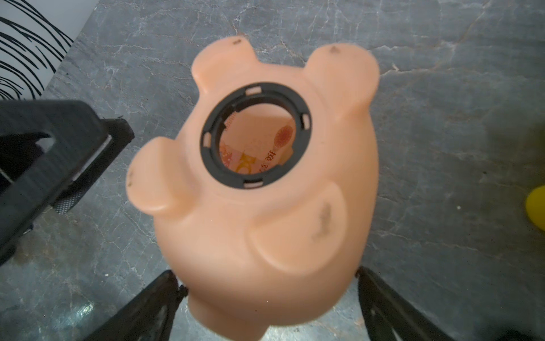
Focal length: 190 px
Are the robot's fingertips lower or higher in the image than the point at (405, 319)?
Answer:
Higher.
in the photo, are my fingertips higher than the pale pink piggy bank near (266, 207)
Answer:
No.
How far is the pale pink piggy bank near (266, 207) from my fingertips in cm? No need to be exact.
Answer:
Around 5 centimeters.
